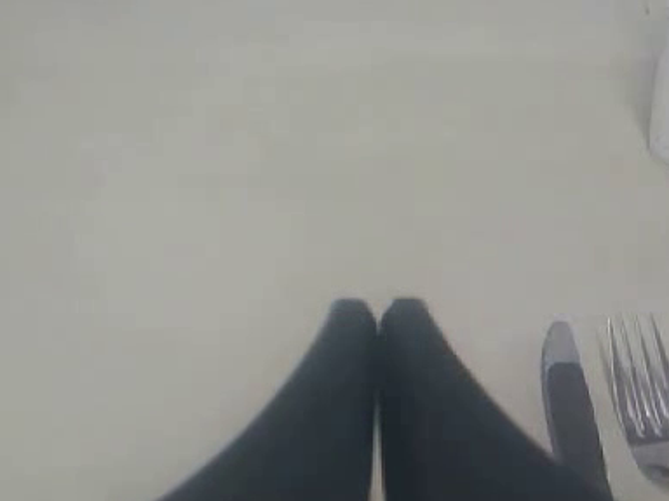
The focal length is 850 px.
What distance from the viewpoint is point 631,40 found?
56.7 centimetres

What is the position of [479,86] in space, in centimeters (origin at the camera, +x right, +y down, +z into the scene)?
(9.1, -10.2, 52.3)

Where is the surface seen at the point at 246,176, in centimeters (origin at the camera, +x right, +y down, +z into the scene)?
(-4.6, -3.9, 45.3)

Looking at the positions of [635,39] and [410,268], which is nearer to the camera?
[410,268]

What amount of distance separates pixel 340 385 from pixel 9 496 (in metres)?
0.26

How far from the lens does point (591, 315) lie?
0.37 metres

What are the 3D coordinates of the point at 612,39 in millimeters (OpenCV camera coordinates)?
(191, -145, 569)

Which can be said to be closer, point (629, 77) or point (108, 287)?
point (108, 287)

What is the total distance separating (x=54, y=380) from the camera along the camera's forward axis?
1.157 ft

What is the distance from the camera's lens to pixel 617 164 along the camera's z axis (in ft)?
1.50

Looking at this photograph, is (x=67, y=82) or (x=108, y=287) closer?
(x=108, y=287)

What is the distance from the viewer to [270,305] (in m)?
0.38

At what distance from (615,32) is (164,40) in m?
0.31

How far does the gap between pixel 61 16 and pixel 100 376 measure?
1.099 feet

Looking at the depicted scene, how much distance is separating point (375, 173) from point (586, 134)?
0.13 m

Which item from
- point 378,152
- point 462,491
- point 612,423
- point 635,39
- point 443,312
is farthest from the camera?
point 635,39

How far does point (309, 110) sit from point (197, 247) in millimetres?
131

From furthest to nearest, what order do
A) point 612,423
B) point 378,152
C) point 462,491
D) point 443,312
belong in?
point 378,152, point 443,312, point 612,423, point 462,491

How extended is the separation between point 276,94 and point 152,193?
113 millimetres

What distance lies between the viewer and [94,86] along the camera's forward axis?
52.2cm

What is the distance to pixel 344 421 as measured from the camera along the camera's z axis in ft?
0.28

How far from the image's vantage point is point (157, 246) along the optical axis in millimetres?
412

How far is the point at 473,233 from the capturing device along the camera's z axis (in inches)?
16.35
